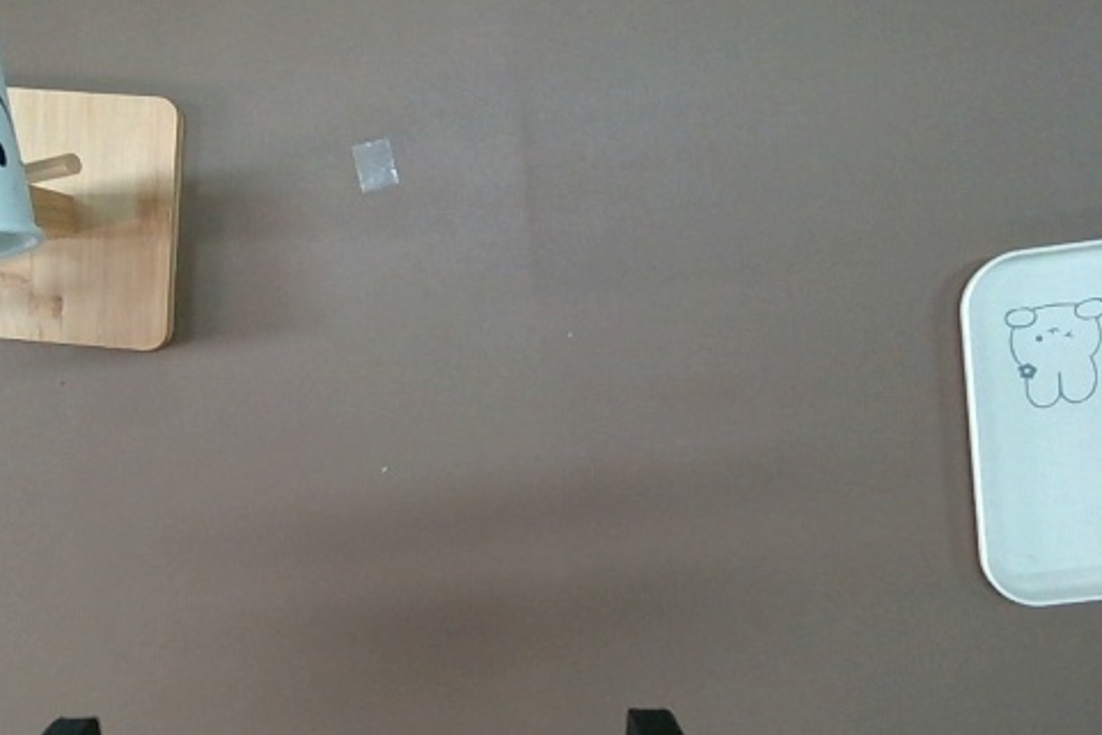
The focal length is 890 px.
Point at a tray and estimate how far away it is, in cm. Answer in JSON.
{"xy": [1057, 319], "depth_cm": 53.1}
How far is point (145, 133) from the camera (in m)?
0.56
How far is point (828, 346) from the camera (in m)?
0.55
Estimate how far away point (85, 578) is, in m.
0.60
